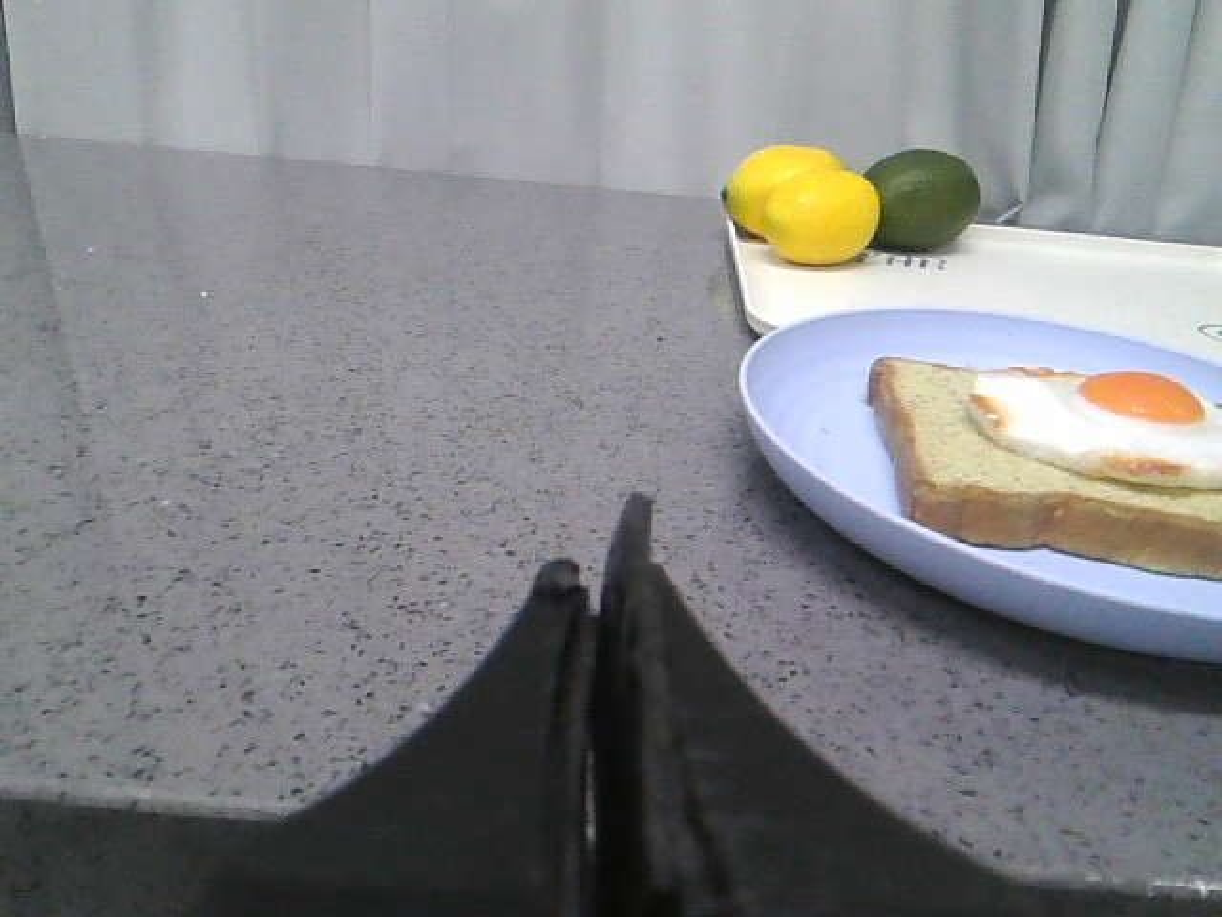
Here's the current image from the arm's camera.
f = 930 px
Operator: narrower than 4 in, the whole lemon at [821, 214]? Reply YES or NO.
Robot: YES
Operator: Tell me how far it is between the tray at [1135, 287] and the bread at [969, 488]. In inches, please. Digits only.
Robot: 15.5
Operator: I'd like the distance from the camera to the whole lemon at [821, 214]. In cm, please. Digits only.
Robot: 55.3
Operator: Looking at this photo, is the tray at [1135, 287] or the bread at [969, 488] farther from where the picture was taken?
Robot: tray
